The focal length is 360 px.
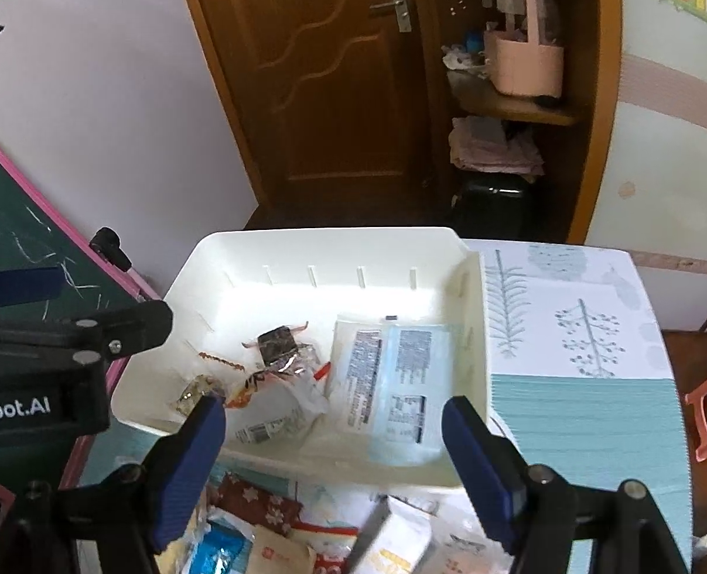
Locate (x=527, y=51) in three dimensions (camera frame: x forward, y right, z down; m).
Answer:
(0.626, 0.409, -0.549)

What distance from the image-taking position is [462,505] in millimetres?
241

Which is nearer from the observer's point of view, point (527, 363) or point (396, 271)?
point (527, 363)

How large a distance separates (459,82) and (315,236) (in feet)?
2.533

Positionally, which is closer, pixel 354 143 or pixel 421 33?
pixel 421 33

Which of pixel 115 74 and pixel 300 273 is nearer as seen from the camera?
pixel 300 273

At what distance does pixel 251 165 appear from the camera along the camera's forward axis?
156.6 centimetres

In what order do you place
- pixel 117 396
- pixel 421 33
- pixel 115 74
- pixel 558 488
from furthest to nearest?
1. pixel 421 33
2. pixel 115 74
3. pixel 117 396
4. pixel 558 488

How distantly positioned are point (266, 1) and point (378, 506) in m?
1.490

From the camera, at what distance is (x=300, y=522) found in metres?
0.249

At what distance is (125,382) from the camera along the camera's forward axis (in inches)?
10.83

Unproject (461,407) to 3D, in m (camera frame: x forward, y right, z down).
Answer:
(0.096, 0.032, 0.034)

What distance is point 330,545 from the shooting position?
0.733ft

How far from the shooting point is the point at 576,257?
16.01 inches

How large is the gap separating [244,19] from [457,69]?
0.822 meters

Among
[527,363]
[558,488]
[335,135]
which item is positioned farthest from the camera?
[335,135]

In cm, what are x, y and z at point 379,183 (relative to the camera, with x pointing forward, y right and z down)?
(154.8, 11.7, -46.1)

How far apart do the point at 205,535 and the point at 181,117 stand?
1.312 meters

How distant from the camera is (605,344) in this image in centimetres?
31.5

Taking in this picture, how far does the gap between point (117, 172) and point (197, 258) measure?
2.522 feet

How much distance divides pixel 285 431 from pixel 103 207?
36.39 inches

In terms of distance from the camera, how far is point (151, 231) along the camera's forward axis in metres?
1.038

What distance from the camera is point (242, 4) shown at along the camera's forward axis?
1.006 m
